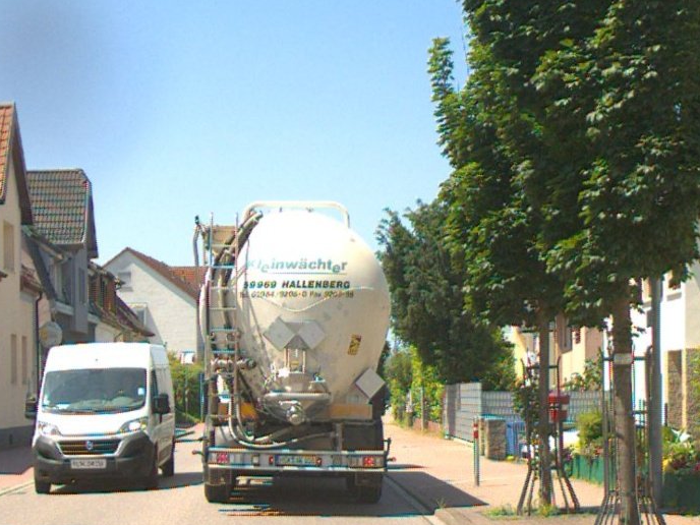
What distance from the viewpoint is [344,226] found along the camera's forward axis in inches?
829

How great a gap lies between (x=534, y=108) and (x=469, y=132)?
182 inches

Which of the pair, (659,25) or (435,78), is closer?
(659,25)

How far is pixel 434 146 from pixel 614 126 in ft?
20.9

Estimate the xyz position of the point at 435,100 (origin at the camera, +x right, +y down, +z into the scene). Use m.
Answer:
(1.02, -1.85, 19.88)

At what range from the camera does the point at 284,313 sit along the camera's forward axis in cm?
2057

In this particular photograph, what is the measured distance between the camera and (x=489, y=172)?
1919cm

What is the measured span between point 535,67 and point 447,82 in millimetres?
5405

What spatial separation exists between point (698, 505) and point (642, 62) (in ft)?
23.2

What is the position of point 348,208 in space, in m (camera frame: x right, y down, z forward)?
(-0.03, -0.66, 21.43)

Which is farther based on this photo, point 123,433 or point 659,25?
point 123,433

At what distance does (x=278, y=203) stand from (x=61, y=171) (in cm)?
4118

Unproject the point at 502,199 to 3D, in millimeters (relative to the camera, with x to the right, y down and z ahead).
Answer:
(1752, -685, 19109)

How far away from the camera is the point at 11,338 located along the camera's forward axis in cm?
4679

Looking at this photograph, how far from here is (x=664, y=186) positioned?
43.8ft

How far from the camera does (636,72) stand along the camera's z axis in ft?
43.6

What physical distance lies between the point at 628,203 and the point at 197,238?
8.35 m

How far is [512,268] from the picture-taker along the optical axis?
1887 centimetres

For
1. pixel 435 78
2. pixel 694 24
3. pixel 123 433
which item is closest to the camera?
pixel 694 24

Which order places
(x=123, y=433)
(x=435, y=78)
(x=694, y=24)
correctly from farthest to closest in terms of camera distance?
(x=123, y=433) → (x=435, y=78) → (x=694, y=24)

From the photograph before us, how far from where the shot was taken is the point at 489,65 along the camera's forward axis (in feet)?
51.1

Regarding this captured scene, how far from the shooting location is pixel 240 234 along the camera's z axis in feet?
68.7

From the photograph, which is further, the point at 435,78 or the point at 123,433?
the point at 123,433
